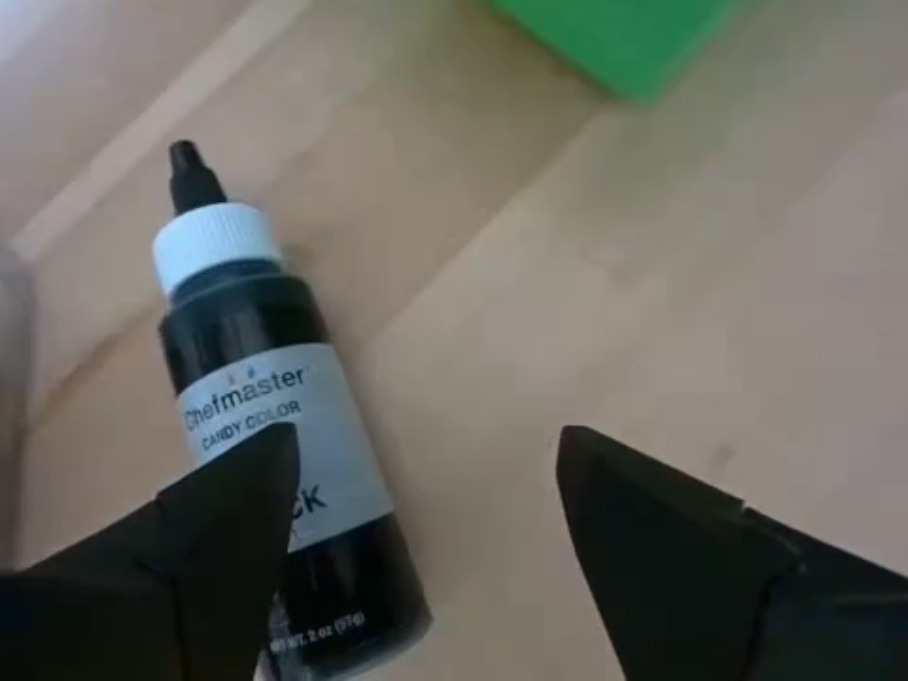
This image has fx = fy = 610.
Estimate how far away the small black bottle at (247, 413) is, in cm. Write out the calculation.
Physical span ≈ 3.2 cm
Edges: (187, 434), (345, 381)
Apparent span = √((345 - 187)² + (434 - 381)²) = 167 px
Depth = focal length · physical span / apparent span = 610 · 3.2 / 167 = 11.7 cm
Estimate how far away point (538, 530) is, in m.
0.13
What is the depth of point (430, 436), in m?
0.14
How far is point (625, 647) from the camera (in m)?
0.08
